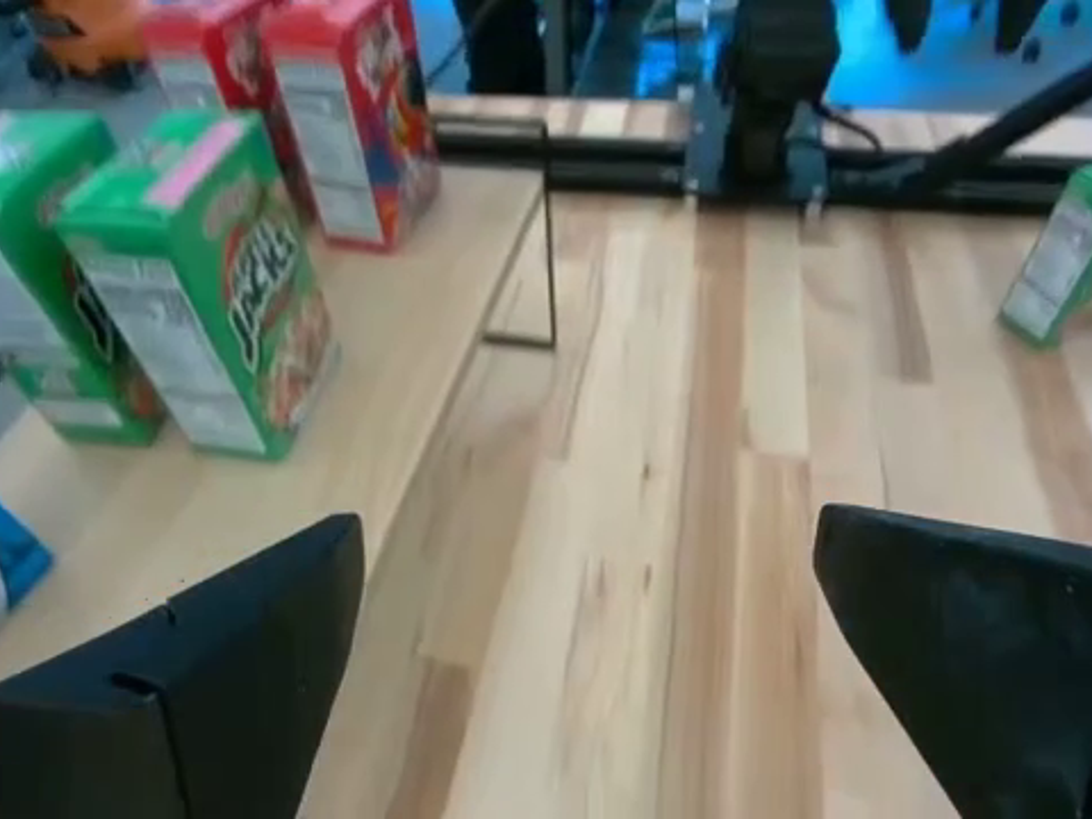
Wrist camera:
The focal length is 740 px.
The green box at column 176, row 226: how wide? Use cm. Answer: 8 centimetres.
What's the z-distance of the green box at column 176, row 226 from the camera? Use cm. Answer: 23 centimetres.
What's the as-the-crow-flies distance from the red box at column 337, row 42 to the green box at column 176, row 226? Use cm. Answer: 14 centimetres.
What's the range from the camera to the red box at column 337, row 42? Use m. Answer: 0.32 metres.
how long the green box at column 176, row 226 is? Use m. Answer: 0.12 metres.
